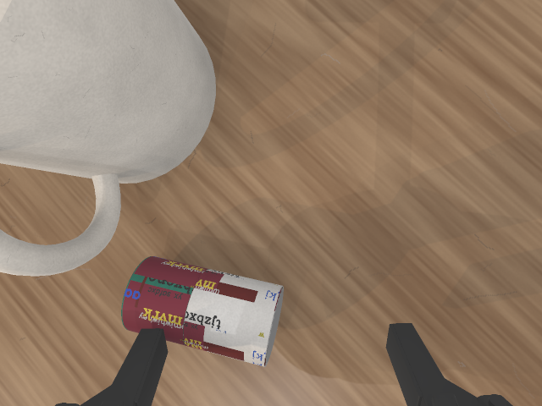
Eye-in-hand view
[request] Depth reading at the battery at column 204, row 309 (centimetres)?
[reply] 14.1 centimetres.
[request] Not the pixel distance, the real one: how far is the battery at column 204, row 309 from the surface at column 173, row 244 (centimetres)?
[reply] 4.8 centimetres.
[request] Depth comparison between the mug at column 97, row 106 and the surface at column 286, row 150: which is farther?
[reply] The surface at column 286, row 150.
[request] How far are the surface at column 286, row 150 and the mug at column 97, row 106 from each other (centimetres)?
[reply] 8.8 centimetres.
